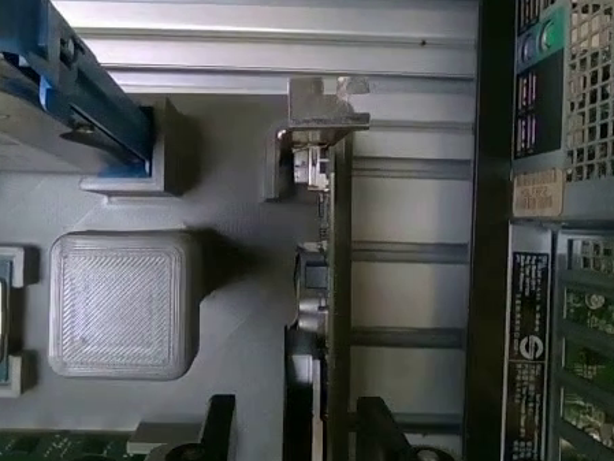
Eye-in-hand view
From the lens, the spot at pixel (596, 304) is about 24 centimetres away.
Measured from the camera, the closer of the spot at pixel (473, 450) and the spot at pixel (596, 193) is the spot at pixel (596, 193).
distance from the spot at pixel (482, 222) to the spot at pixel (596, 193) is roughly 6 centimetres
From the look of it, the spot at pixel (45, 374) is 23 centimetres from the camera.
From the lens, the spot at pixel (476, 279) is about 24 centimetres away.
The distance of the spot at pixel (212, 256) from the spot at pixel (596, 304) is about 16 centimetres.
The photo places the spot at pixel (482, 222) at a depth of 24 centimetres.
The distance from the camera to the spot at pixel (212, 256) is 24 centimetres.
